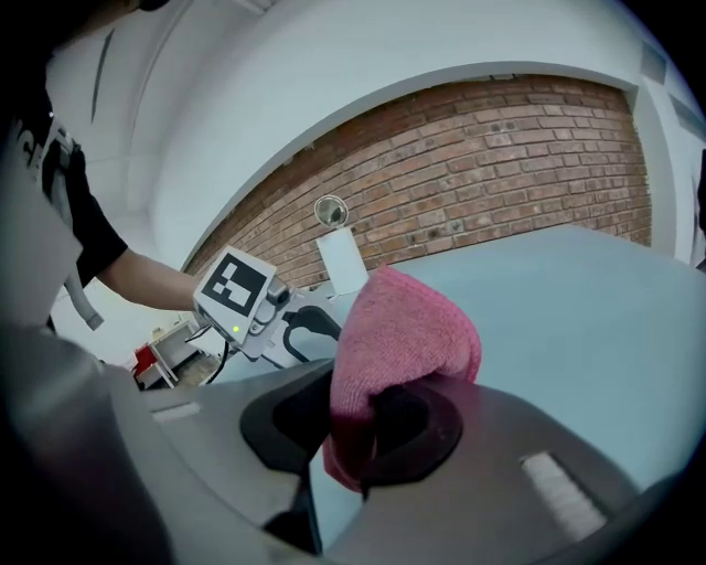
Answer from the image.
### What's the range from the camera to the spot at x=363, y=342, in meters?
0.082 m

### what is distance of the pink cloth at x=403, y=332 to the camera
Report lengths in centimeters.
8.0 cm

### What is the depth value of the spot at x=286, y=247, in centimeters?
95.0 cm

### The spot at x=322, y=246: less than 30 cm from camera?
No

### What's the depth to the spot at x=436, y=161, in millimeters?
534 mm

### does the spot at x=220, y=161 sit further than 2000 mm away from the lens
No

